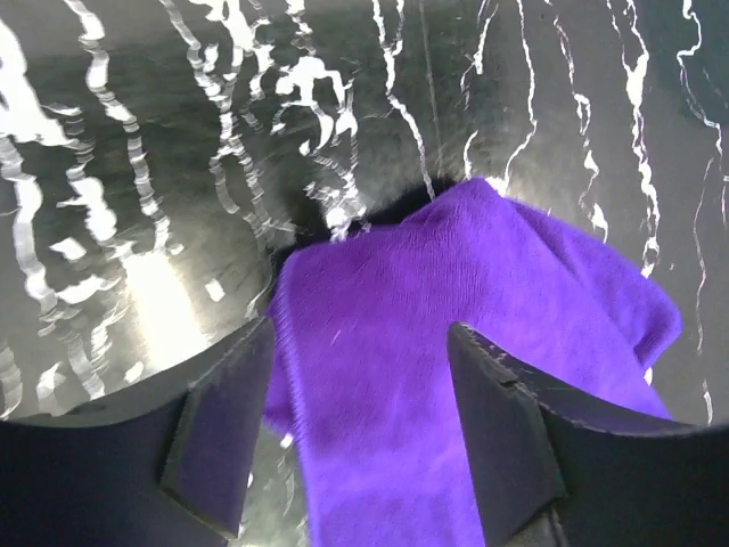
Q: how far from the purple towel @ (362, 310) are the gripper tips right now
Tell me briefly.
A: Roughly 6.7 cm.
